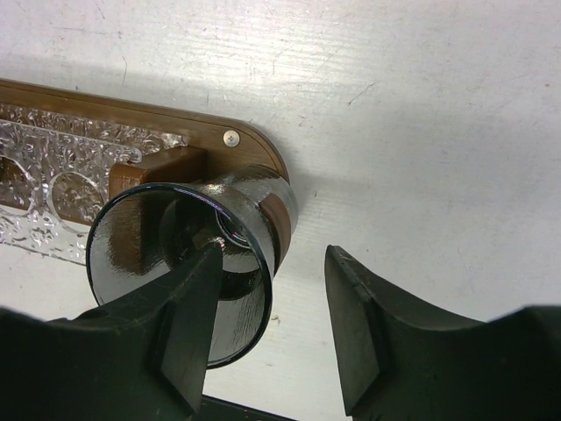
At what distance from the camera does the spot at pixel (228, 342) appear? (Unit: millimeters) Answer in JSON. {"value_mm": 148}
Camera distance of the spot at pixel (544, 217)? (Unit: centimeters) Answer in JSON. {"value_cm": 23}
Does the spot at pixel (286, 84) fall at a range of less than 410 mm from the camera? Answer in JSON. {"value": true}
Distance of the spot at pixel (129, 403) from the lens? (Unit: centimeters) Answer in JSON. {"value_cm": 6}
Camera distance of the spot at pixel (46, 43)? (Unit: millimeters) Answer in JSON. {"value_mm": 264}
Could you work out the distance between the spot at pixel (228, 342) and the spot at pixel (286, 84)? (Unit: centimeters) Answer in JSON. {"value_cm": 17}
